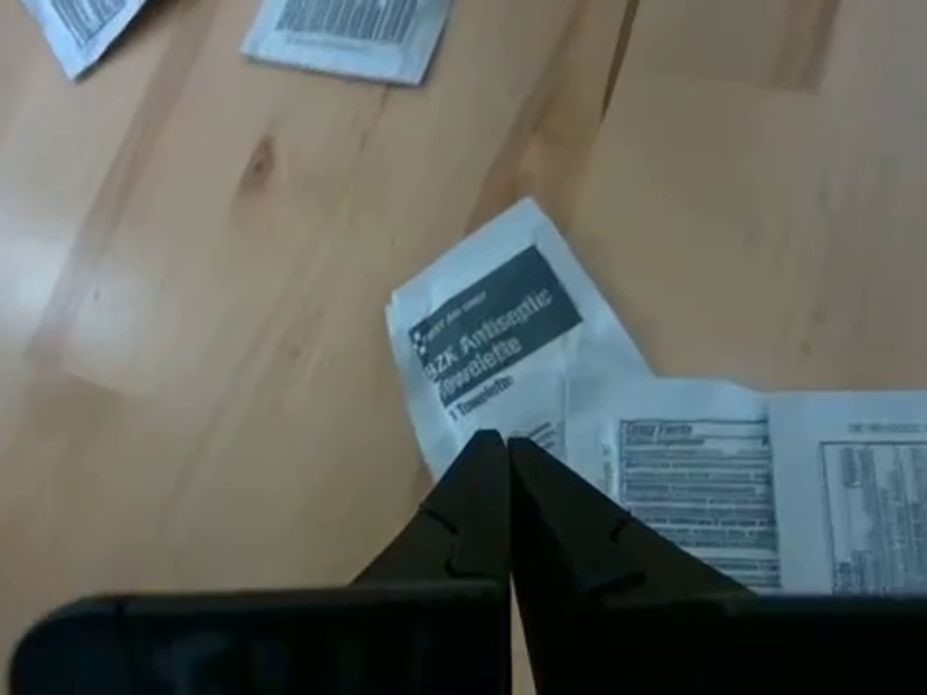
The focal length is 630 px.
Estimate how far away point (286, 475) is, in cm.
14.1
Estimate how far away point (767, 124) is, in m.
0.136
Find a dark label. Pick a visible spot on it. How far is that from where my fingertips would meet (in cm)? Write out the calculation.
Where the fingertips would meet: at (513, 462), depth: about 11.0 cm
Dark label: at (512, 311), depth: about 13.5 cm
Forward = object depth - fingertip depth = 13.5 - 11.0 = 2.5 cm
Right of the fingertips: about 0.2 cm
Down from the fingertips: about -2.8 cm
Distance = sqrt(forward^2 + right^2 + down^2) = sqrt(2.5^2 + 0.2^2 + (-2.8)^2) = 3.8 cm
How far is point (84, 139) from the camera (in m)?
0.181
